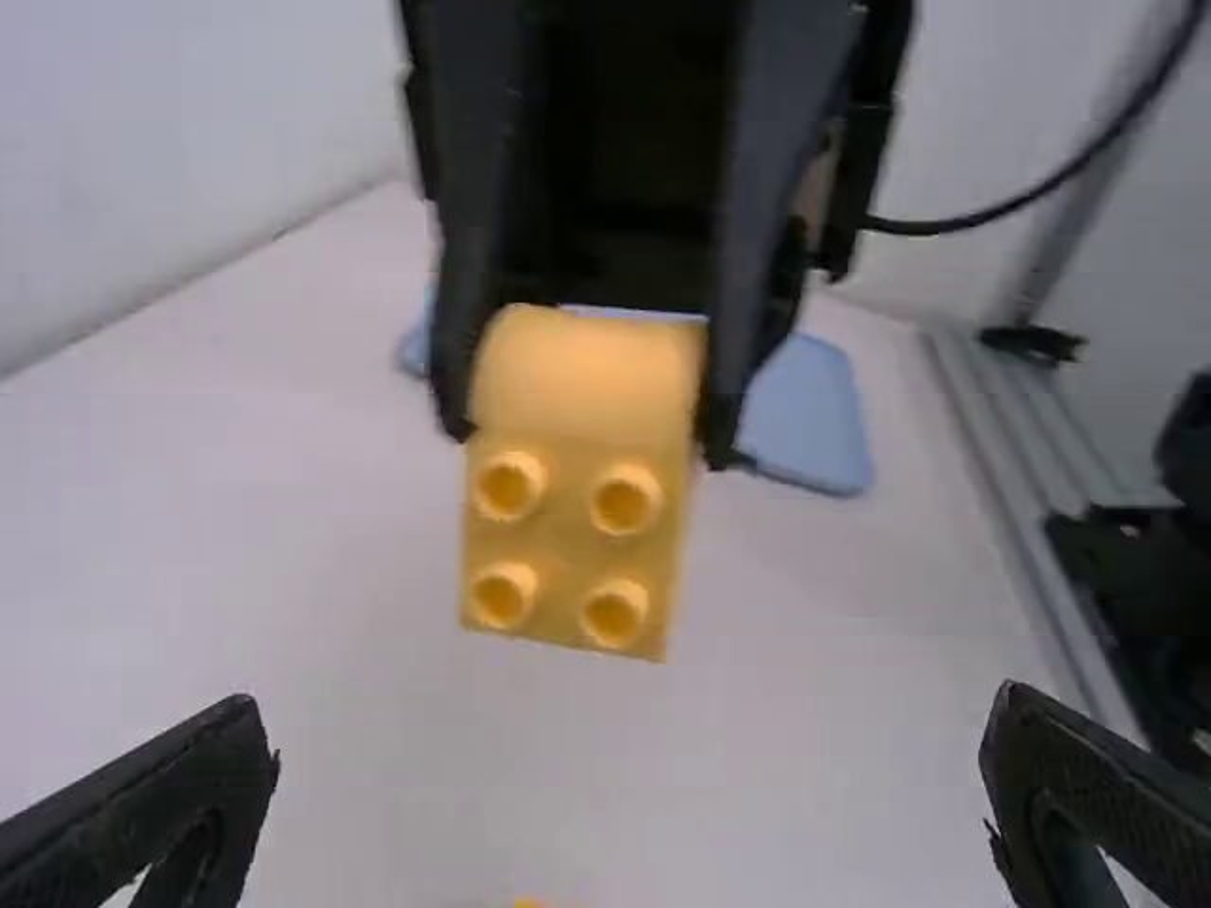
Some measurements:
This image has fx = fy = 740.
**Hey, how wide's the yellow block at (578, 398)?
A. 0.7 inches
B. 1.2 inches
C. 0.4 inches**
B

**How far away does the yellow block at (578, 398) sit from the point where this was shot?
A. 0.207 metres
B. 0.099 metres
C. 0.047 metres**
B

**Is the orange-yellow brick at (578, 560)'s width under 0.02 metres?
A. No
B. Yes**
A

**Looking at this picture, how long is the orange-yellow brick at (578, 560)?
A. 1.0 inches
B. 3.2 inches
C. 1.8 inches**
C

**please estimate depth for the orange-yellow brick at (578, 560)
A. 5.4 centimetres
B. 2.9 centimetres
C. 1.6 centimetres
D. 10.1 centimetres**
D

